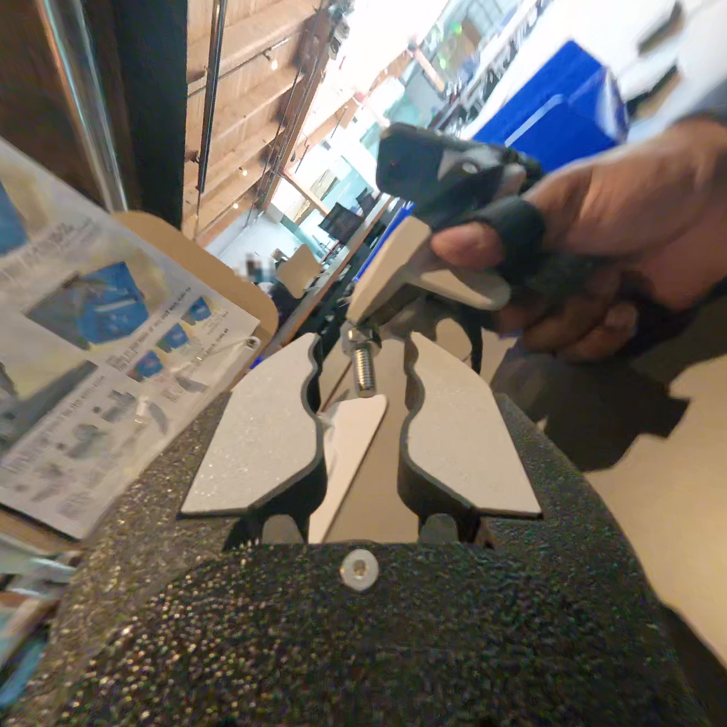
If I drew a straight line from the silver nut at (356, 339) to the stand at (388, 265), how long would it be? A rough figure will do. 4 cm
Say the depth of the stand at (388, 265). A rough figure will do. 13 cm
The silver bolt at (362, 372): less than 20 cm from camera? yes
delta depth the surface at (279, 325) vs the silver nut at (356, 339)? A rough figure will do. 205 cm
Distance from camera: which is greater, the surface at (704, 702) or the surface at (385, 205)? the surface at (385, 205)
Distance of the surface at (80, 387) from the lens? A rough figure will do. 32 cm
